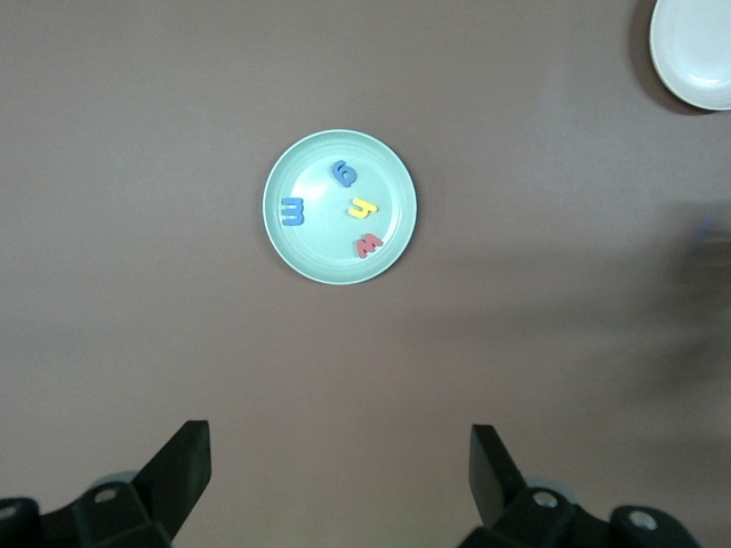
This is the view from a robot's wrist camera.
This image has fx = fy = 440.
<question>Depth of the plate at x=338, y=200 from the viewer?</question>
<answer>0.590 metres</answer>
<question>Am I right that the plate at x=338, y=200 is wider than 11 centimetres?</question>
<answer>Yes</answer>
